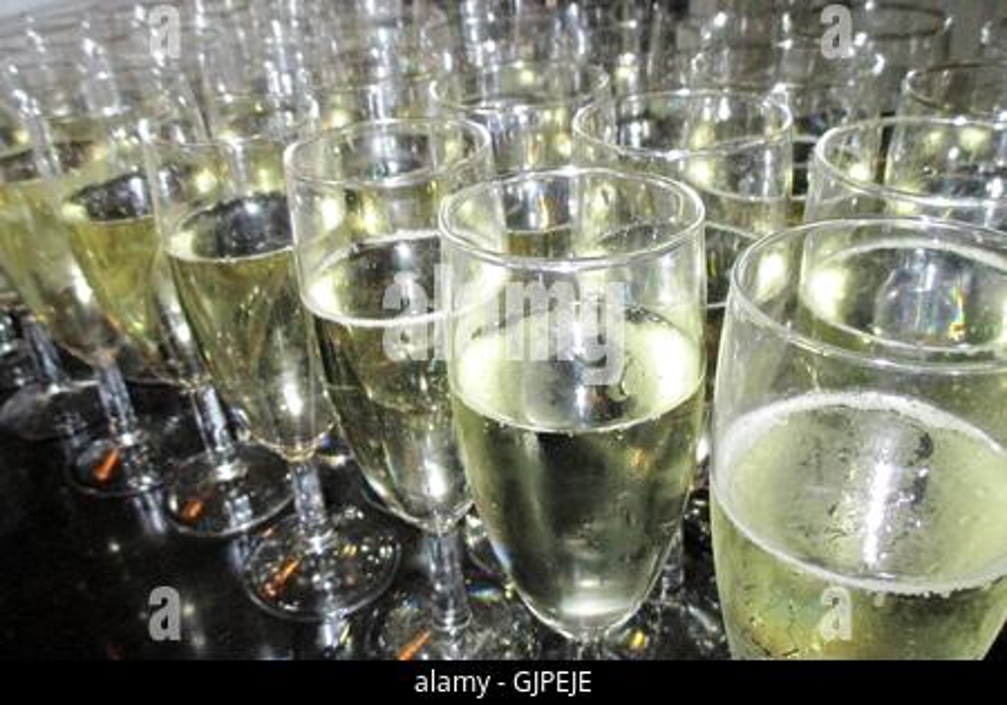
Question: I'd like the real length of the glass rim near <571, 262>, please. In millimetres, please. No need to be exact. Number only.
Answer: 56

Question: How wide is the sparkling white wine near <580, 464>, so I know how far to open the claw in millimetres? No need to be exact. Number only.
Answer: 50

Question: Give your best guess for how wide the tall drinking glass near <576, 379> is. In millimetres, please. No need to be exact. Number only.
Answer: 54

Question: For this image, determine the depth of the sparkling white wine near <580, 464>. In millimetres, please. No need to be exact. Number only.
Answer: 303

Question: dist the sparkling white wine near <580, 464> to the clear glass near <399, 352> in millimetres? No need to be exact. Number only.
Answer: 69

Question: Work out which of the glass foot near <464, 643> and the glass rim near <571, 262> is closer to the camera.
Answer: glass rim

